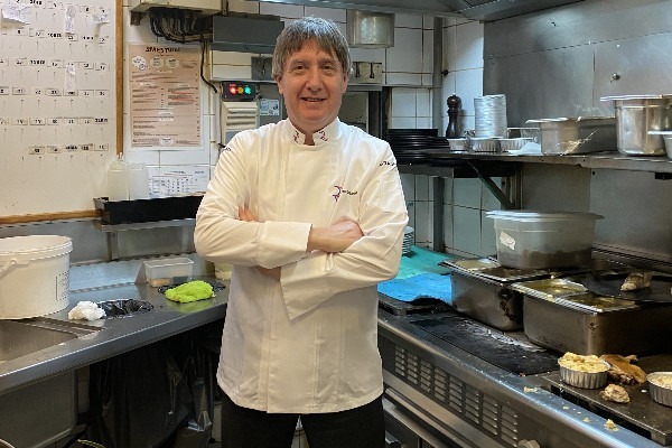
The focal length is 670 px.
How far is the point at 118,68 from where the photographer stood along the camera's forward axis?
2.77 metres

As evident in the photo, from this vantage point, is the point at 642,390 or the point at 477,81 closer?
the point at 642,390

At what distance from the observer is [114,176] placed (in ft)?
9.04

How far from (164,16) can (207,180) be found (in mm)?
727

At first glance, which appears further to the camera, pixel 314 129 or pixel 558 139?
pixel 558 139

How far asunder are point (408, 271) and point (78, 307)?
135cm

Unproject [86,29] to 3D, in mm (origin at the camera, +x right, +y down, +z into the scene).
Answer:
(-1009, -787, 2699)

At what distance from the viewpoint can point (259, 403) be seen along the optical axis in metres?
1.63

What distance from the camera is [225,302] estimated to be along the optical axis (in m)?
2.50

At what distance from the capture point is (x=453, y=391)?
192 cm

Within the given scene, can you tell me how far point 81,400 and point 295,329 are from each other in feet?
4.69

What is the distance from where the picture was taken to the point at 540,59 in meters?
2.70

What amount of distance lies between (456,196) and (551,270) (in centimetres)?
120

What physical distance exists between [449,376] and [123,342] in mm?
1016

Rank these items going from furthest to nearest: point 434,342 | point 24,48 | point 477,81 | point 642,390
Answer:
point 477,81 > point 24,48 > point 434,342 > point 642,390

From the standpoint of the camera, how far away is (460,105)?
3.24m

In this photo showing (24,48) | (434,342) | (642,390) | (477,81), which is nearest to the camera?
(642,390)

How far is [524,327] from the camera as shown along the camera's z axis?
6.59ft

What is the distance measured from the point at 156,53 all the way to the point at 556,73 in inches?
65.2

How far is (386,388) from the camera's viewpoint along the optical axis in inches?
88.7

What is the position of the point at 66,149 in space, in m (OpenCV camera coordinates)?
(-1.09, -0.30, 2.70)

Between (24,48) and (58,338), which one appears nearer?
(58,338)

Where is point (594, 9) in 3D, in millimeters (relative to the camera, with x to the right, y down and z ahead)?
(938, -779, 2422)
